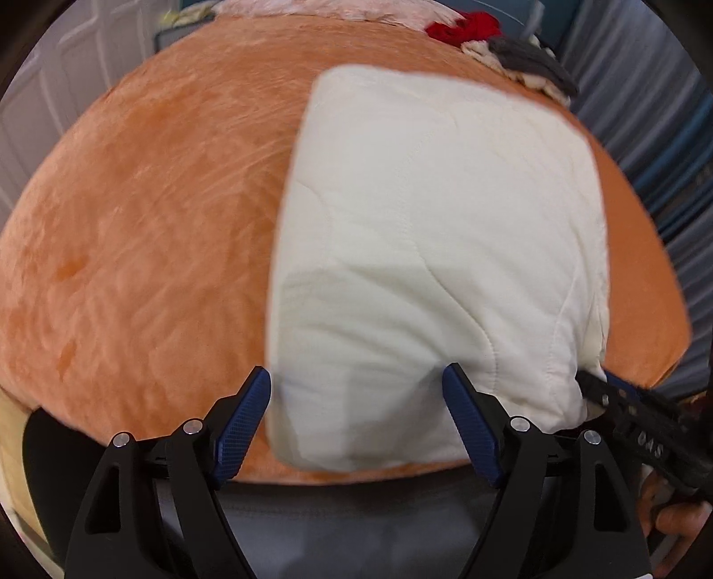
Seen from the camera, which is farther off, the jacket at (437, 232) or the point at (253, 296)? Measured from the camera, the farther of the jacket at (437, 232) and the point at (253, 296) is the point at (253, 296).
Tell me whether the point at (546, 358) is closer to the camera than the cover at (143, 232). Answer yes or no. Yes
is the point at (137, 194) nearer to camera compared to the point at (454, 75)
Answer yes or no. Yes
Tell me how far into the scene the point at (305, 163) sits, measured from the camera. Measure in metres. From the lens, the point at (305, 163) is about 0.14 m away.
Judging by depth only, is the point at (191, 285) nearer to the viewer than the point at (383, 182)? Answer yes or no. No
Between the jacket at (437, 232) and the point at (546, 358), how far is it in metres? Measured in 3D, the distance from the point at (546, 358) to the jacket at (437, 232) is 0.09 m.
